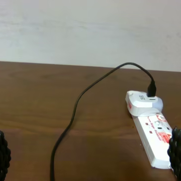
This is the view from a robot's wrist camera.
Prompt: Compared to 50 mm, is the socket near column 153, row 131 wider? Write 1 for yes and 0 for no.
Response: 1

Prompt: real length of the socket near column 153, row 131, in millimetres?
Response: 154 mm, roughly.

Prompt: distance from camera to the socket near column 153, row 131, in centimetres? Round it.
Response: I'd estimate 30 cm.

